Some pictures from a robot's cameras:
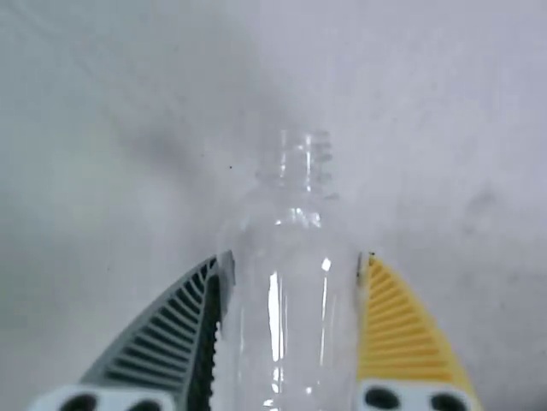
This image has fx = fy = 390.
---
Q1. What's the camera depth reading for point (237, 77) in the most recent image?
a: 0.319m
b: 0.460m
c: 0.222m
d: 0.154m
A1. d

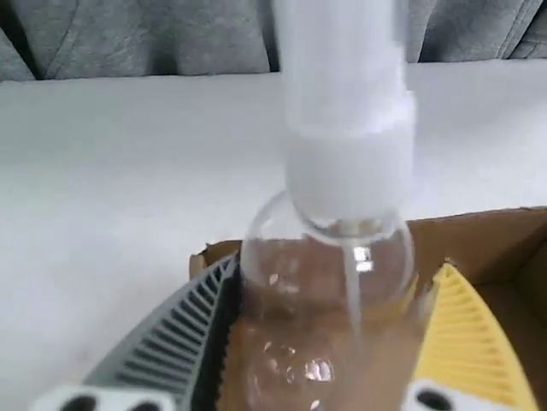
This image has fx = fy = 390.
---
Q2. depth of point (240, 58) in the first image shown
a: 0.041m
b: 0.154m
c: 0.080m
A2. b

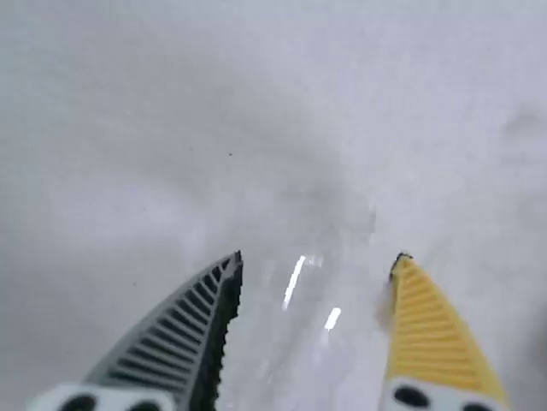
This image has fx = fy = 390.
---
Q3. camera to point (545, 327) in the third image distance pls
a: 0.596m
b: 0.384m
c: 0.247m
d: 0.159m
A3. d

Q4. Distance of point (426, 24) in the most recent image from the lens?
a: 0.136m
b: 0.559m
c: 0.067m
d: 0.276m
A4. a

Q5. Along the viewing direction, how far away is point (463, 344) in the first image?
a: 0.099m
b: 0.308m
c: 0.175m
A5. c

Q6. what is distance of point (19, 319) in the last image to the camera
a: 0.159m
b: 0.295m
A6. a

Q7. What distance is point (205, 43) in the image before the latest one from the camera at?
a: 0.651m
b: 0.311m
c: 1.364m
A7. b

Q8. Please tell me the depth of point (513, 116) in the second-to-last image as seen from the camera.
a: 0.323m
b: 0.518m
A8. a

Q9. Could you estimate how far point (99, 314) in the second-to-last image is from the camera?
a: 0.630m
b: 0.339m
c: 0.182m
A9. c

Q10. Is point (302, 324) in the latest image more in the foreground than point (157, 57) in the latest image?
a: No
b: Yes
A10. a

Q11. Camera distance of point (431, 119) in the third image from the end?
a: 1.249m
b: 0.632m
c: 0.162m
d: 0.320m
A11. c

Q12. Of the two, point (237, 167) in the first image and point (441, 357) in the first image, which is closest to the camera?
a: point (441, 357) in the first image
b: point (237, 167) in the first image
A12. a

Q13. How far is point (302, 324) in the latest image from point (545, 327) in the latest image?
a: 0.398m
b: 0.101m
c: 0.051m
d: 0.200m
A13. b

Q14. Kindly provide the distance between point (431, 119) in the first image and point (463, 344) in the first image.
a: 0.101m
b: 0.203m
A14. a

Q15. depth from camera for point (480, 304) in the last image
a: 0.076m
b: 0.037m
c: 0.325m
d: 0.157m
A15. d

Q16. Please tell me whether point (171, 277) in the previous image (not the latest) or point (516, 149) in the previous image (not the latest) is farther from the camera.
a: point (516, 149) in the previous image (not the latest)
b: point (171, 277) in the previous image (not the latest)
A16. a

